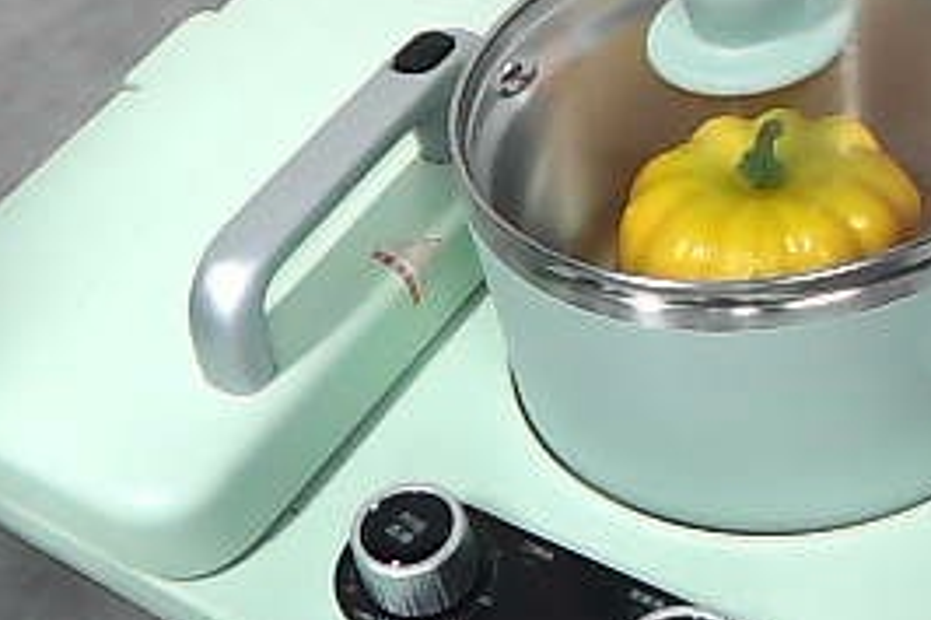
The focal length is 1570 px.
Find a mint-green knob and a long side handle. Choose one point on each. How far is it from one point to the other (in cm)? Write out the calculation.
Mint-green knob: at (754, 19), depth ≈ 37.5 cm
Long side handle: at (411, 85), depth ≈ 47.8 cm
Offset in the image plane ≈ 7.2 cm
Depth offset = 47.8 - 37.5 = 10.3 cm
Straight-line distance = √(offset in the image plane² + depth offset²) = √(7.2² + 10.3²) = 12.6 cm
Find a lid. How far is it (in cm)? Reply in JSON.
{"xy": [901, 19], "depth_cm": 41.9}
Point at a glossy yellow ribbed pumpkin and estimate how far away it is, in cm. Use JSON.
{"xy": [785, 190], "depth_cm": 42.7}
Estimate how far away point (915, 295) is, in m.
0.356
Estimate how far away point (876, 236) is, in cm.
41.6
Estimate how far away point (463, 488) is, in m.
0.460
